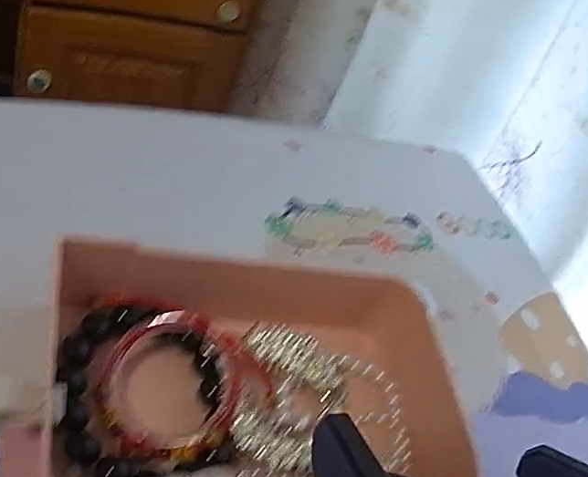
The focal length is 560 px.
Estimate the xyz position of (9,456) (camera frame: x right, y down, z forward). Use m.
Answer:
(-0.110, 0.088, 0.191)

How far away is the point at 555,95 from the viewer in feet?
1.41

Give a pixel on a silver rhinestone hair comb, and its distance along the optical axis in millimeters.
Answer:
(289, 412), 252 millimeters

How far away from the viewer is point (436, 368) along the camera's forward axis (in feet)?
0.85

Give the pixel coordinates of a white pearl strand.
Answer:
[390,421]

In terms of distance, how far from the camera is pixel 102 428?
210 millimetres

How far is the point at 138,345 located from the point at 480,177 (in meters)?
0.39

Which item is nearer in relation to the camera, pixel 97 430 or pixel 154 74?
pixel 97 430

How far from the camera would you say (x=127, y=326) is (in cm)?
24.1

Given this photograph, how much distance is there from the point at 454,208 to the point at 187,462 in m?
0.32

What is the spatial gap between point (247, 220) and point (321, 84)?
1.153 ft

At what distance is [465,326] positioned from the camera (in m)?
0.36

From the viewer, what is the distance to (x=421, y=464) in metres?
0.25

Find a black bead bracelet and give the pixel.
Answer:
[79, 394]

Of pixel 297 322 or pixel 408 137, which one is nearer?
pixel 297 322

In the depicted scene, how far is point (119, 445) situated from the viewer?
20.7 centimetres

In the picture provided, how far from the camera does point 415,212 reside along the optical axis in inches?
16.81

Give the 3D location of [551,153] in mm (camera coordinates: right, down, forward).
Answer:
(222, -71, 439)

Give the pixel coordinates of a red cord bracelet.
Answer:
(171,389)

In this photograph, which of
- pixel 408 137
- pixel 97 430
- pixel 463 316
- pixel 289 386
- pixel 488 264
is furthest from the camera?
pixel 408 137

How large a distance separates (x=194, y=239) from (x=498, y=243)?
0.858 feet
